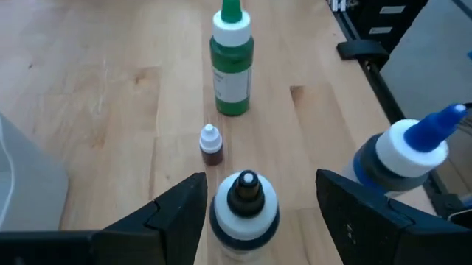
**A sideways reach starts at the green bottle near 232,62 and ends at the blue-tipped bottle near 413,150. Which image direction is that, left or right?
A. right
B. left**
A

**Would moving the gripper rightward in the image take it from the green bottle near 232,62 toward the blue-tipped bottle near 413,150?
A. no
B. yes**
B

